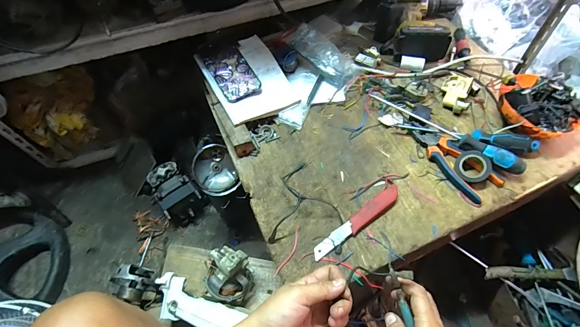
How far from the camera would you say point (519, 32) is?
0.72 metres

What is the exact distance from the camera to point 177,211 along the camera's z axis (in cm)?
85.7

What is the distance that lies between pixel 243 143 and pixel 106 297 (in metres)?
0.32

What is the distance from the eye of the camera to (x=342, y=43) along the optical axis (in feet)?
2.56

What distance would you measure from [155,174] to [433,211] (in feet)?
2.21

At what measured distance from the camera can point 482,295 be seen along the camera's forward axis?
2.381ft

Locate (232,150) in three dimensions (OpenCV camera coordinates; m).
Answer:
(-0.114, -0.025, 0.617)

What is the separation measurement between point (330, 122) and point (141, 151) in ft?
1.94

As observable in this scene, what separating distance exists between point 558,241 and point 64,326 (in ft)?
2.94

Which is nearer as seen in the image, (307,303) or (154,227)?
(307,303)

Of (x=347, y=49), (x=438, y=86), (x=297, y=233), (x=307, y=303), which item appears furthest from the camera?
(x=347, y=49)

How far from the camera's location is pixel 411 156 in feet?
1.92

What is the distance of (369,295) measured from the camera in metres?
0.72

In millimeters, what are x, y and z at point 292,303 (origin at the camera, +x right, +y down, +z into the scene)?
(3, 139, 308)

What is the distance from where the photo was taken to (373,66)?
709mm

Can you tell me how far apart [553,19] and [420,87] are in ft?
0.93

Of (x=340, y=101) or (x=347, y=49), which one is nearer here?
(x=340, y=101)

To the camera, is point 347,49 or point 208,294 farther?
point 347,49

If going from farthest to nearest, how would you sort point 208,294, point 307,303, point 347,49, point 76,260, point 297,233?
point 76,260, point 347,49, point 208,294, point 297,233, point 307,303

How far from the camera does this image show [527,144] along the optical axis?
54.8cm

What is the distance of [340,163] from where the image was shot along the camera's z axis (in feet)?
1.93

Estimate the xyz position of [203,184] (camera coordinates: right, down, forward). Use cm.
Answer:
(-20.4, 5.0, 73.7)

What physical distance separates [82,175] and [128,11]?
556 mm
